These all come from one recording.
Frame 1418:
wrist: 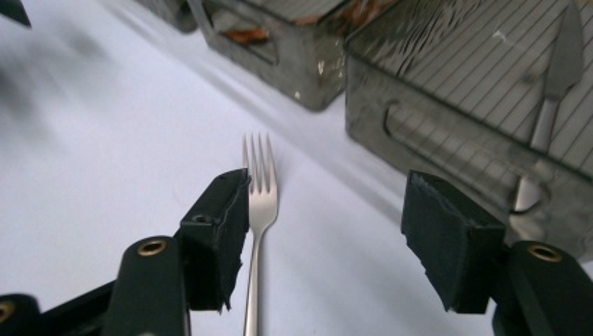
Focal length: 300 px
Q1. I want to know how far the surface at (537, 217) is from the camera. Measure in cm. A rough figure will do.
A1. About 14 cm.

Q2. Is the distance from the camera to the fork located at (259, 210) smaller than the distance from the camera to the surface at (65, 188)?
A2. Yes.

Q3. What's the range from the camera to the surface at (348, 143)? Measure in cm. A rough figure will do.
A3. About 22 cm.

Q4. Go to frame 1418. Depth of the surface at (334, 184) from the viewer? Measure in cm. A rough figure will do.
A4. About 21 cm.

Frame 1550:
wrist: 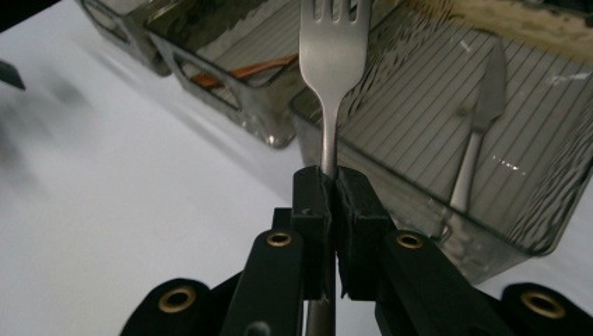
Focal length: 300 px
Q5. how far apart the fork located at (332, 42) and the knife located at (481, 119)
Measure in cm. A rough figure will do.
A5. About 22 cm.

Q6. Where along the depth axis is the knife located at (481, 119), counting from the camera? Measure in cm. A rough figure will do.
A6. About 25 cm.

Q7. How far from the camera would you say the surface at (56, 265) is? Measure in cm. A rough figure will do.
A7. About 24 cm.

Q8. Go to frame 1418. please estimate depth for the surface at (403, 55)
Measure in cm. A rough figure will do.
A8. About 22 cm.

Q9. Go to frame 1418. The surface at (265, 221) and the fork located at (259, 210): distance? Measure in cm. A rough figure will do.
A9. About 1 cm.

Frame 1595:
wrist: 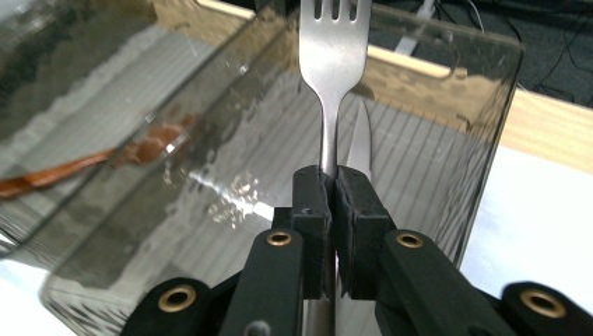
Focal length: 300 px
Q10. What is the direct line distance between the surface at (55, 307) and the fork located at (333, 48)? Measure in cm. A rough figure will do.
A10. About 16 cm.

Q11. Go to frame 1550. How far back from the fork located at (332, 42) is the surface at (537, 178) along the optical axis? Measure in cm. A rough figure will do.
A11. About 14 cm.

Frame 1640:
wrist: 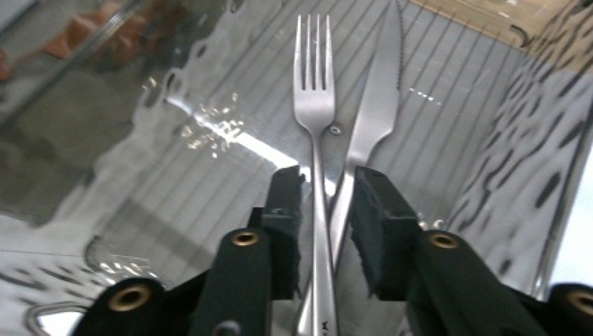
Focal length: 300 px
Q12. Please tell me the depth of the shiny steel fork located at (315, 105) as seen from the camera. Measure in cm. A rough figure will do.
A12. About 17 cm.

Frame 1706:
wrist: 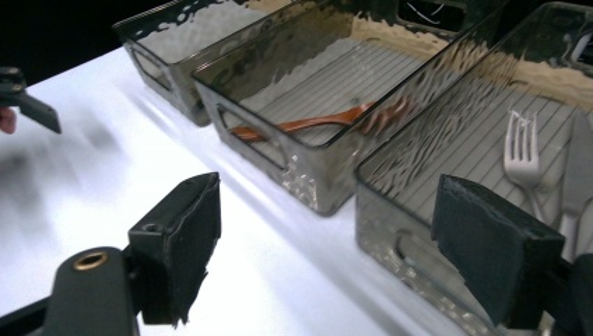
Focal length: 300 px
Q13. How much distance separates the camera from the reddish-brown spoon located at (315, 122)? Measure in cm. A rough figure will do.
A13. About 30 cm.

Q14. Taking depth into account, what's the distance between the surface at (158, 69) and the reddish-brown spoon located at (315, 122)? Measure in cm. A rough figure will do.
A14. About 18 cm.

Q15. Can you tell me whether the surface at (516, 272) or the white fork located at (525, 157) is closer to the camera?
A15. The surface at (516, 272).

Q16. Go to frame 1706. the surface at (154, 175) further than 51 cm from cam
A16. No.

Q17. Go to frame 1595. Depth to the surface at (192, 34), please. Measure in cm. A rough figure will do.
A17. About 34 cm.

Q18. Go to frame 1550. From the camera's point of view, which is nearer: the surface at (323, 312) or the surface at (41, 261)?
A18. The surface at (323, 312).

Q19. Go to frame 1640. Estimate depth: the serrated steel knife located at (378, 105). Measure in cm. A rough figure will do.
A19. About 17 cm.

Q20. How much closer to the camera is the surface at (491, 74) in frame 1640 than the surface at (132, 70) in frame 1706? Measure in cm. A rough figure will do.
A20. 26 cm.

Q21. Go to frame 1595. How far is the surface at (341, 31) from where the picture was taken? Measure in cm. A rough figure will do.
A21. About 8 cm.

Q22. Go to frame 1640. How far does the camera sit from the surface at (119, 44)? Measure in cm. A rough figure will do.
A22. About 12 cm.

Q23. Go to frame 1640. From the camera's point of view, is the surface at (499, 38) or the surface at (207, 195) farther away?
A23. The surface at (499, 38).

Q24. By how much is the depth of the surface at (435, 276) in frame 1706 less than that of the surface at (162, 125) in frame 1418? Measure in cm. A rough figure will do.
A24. 10 cm.

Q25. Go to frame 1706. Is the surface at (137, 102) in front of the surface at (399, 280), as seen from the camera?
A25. No.

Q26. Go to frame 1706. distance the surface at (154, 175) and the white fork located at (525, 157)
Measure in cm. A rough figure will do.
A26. About 32 cm.

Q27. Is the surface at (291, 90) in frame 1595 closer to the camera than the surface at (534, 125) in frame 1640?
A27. No.

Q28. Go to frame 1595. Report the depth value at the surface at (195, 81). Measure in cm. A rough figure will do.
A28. About 19 cm.

